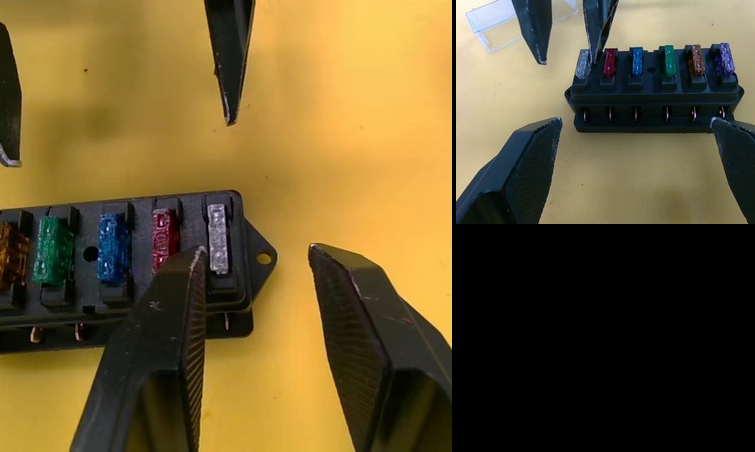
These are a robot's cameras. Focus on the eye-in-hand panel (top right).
**Question:** Pixel column 705, row 103 and pixel column 547, row 83: how much farther off is the second one, in millimeters? Just the number.
**Answer:** 51

**Question:** In this picture, how far from the camera is pixel column 505, row 106, in millimeters? Just the number.
**Answer:** 165

**Question:** How far off is pixel column 587, row 83 from whoever took this picture, in millimeters? Just the number.
**Answer:** 125

**Question:** Is pixel column 584, row 90 farther from the camera than pixel column 539, row 75? Return a boolean.
**Answer:** false

